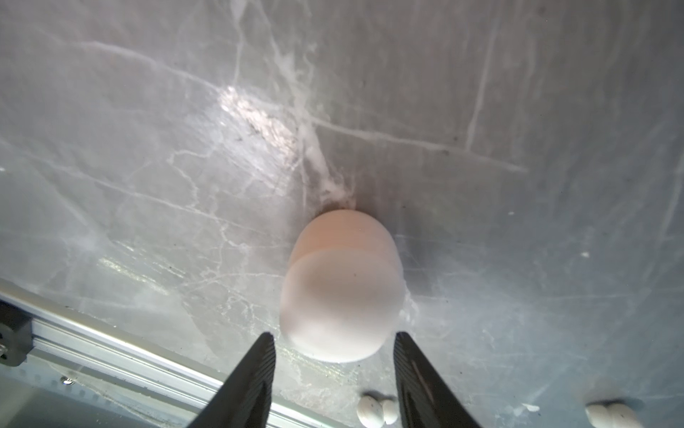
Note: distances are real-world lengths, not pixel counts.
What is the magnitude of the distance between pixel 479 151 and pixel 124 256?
156 millimetres

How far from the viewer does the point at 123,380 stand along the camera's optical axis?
19.2 centimetres

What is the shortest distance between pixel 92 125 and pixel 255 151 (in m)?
0.06

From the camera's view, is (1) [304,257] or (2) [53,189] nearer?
(1) [304,257]

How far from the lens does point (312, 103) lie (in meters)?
0.07

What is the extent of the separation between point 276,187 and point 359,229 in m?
0.03

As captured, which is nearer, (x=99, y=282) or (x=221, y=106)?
(x=221, y=106)

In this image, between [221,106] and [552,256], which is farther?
[552,256]

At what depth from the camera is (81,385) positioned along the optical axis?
0.649 feet

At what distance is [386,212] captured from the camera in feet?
0.29

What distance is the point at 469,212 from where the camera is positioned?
0.09m

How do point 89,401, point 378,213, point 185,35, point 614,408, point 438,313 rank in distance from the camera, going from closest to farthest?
1. point 185,35
2. point 378,213
3. point 438,313
4. point 614,408
5. point 89,401

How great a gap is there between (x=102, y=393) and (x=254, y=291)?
21.2 cm

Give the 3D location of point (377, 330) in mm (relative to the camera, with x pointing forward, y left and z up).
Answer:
(82, -12, -36)

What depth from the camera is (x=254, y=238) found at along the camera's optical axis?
0.329 ft

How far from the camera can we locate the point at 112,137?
0.08m

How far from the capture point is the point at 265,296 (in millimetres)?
120

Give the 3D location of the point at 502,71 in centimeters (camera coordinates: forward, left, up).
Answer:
(6.3, -4.2, 3.5)

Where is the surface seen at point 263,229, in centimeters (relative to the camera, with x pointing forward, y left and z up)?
(9.7, 3.2, -0.6)

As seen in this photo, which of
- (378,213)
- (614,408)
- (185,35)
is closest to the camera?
(185,35)

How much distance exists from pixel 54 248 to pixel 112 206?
5.1 centimetres

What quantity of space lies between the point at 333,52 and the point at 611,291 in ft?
0.46

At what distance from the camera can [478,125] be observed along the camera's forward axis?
7.1cm
